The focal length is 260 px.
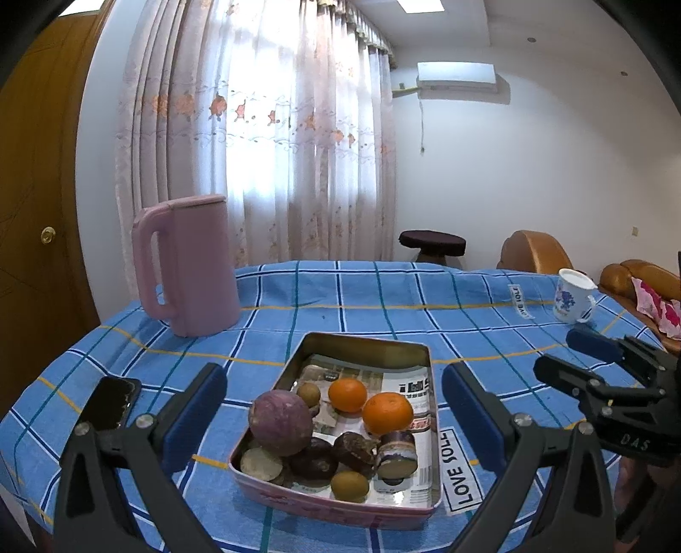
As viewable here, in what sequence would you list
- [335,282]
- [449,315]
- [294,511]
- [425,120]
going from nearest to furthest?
[294,511]
[449,315]
[335,282]
[425,120]

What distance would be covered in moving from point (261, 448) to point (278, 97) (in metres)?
1.50

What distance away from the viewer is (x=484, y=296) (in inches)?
18.37

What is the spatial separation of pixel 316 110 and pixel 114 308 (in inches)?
56.34

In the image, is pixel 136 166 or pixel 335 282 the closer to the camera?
pixel 335 282

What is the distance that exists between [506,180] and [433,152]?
784mm

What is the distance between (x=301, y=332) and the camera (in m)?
0.40

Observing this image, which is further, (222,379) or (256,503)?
(256,503)

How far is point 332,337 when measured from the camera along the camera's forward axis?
1.015ft

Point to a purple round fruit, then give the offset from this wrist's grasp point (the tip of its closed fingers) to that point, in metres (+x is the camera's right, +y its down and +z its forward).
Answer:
(281,419), offset (-0.034, 0.051, 0.025)

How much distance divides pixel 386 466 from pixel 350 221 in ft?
6.08

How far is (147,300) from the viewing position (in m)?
0.29

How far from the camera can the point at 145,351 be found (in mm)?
315

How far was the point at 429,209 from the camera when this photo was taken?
2.44 metres

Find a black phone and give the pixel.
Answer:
(113,402)

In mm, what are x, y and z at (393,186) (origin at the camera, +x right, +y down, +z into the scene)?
(592, -1031, 2375)

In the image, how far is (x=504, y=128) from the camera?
5.683ft

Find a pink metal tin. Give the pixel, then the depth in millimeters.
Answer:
(419,357), 289 millimeters

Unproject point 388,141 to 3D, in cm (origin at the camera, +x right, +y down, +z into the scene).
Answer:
(54.0, -145.2, 217.8)

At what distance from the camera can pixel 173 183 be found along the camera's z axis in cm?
79.2

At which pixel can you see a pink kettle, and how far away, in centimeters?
(187, 268), 34.1 centimeters
